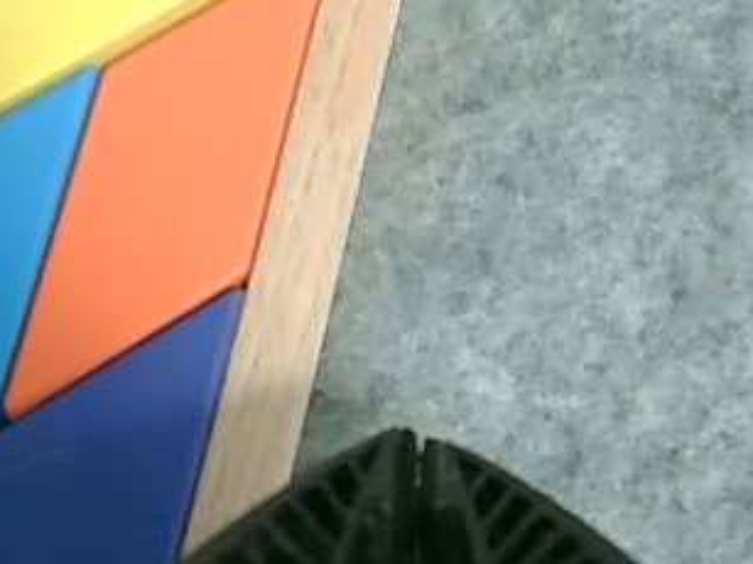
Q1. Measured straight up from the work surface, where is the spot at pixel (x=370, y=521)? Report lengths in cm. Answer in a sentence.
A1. Its height is 3.5 cm.

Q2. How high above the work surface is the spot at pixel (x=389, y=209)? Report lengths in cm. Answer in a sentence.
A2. It's 0.0 cm up.

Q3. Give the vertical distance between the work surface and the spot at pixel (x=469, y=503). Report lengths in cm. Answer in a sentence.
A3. It's 3.3 cm up.

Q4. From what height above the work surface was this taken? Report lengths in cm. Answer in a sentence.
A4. The camera is at 14.8 cm.

